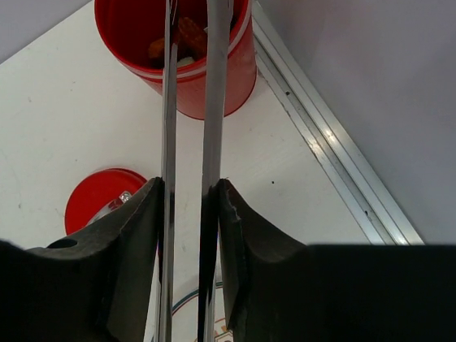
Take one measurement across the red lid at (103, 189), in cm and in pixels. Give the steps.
True size ≈ 8.8 cm
Opposite edges: (65, 215), (131, 171)
Size in the image = √((131 - 65)² + (215 - 171)²) = 79 px
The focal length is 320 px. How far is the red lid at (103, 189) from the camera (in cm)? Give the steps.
Distance from the camera = focal length · true size / size in the image = 320 · 8.8 / 79 = 35.6 cm
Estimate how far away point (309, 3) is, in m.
0.26
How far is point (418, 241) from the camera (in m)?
0.31
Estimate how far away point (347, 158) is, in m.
0.33
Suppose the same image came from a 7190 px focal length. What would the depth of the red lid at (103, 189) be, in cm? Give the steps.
Distance from the camera = focal length · true size / size in the image = 7190 · 8.8 / 79 = 800.9 cm
